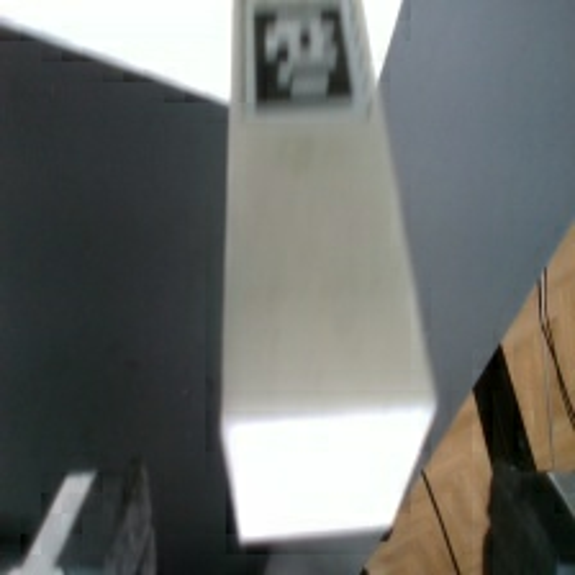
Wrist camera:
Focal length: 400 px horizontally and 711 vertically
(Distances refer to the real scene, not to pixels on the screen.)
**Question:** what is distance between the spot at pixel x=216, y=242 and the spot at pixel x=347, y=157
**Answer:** 172 millimetres

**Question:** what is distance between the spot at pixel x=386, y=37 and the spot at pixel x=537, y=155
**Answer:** 123 millimetres

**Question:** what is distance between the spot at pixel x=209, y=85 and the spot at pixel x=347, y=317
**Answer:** 121 millimetres

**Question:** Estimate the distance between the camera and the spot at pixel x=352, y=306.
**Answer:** 66 millimetres

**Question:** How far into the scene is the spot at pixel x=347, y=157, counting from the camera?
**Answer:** 79 millimetres

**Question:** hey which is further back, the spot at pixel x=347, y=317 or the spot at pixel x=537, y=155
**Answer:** the spot at pixel x=537, y=155

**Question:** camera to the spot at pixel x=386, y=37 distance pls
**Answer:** 161 millimetres

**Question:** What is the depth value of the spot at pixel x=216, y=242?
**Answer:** 242 millimetres

